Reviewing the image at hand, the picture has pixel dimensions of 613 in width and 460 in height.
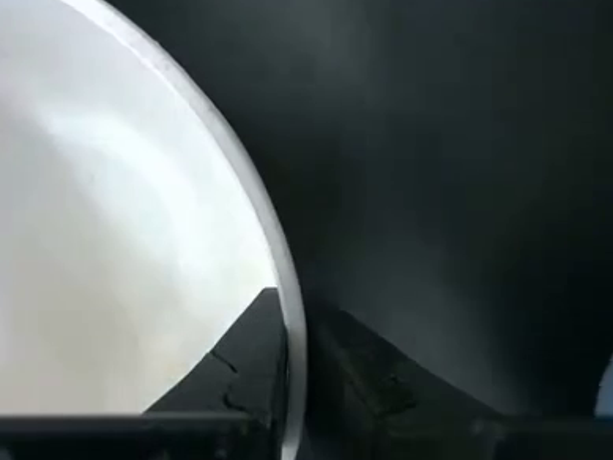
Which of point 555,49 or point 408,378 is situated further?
point 555,49

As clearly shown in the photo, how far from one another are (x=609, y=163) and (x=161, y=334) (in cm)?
17.7

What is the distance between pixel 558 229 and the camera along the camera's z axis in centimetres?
21.1

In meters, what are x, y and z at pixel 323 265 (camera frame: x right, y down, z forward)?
(0.006, 0.014, 0.213)

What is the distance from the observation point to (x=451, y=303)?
215 millimetres

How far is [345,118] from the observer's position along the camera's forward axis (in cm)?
20.4

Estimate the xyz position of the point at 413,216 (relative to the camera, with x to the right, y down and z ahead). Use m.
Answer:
(0.042, -0.005, 0.210)

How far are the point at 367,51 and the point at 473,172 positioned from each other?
0.063m

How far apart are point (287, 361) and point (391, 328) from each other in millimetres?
138

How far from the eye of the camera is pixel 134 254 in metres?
0.145

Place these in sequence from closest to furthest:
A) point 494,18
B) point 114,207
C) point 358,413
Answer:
point 358,413 < point 114,207 < point 494,18

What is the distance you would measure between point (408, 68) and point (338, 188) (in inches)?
2.10

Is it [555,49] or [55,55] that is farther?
[555,49]

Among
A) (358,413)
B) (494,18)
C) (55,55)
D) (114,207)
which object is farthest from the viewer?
(494,18)

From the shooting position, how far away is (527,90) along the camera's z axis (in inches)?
8.00

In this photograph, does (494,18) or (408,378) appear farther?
(494,18)

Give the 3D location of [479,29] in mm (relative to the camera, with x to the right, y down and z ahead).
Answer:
(65, -76, 200)

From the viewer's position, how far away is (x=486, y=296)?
0.215m

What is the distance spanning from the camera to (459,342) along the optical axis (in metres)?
0.218

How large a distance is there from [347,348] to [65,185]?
106 mm

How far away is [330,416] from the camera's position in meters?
0.077

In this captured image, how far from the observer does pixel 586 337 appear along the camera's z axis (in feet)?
0.711

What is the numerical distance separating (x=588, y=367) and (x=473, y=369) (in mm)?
44
